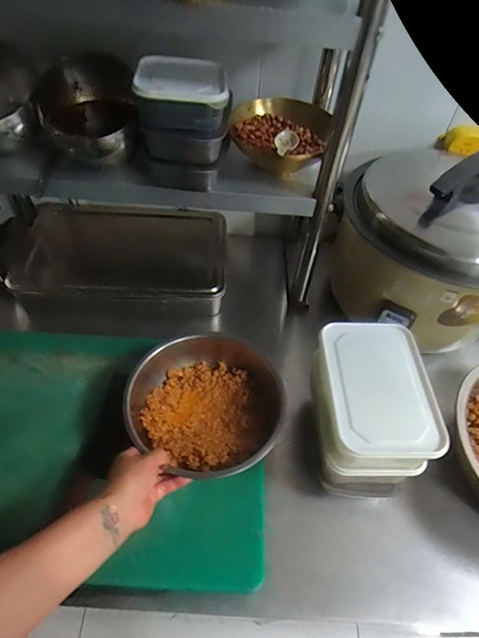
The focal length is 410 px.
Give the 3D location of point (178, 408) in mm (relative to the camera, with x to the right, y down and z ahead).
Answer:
(-104, 153, 695)

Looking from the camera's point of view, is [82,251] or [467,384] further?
[82,251]

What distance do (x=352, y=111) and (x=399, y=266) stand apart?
1.015 feet

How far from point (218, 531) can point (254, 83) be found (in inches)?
31.94

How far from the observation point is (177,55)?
61.1 centimetres

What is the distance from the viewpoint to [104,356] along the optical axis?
761 mm

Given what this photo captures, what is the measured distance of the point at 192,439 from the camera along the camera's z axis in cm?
64.6

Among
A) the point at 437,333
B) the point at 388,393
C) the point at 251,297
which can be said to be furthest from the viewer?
the point at 251,297

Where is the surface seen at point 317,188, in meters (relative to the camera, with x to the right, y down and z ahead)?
(0.132, -0.221, 0.686)

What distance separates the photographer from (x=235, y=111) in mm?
729

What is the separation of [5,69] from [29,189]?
23.9cm

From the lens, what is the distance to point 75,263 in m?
1.005

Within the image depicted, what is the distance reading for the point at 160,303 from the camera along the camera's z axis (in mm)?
829

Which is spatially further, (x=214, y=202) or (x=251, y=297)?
(x=251, y=297)

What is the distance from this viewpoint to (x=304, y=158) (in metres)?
0.661

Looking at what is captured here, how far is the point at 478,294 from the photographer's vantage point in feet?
2.174

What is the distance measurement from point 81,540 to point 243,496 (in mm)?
251

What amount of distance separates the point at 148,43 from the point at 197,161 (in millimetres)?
176

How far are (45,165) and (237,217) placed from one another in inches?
17.70

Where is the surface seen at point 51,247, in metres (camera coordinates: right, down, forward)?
(-0.471, -0.180, 1.018)

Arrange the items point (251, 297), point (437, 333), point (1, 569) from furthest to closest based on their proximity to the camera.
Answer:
point (251, 297)
point (437, 333)
point (1, 569)

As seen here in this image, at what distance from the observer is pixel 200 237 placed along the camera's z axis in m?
0.949

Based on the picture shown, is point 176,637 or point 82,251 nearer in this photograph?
point 82,251
